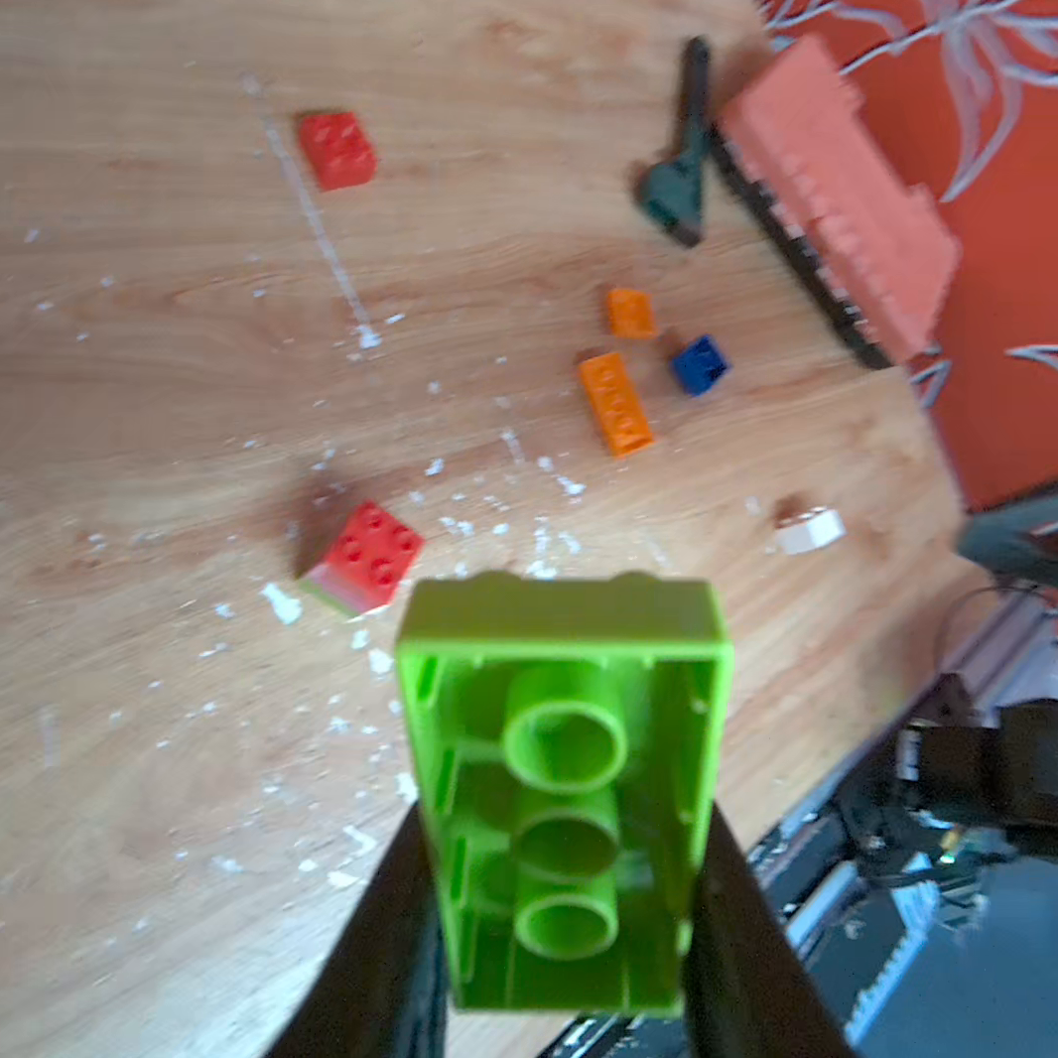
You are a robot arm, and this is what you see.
> If two balls were rolled at equal speed straight from the camera, one to the lime green lego brick seen at (563, 681) and one to the blue brick seen at (702, 366), which object would be hit later, the lime green lego brick seen at (563, 681) or the blue brick seen at (702, 366)?
the blue brick
> Towing the blue brick seen at (702, 366) and the lime green lego brick seen at (563, 681) away from the lens together, is the blue brick seen at (702, 366) the trailing one?
no
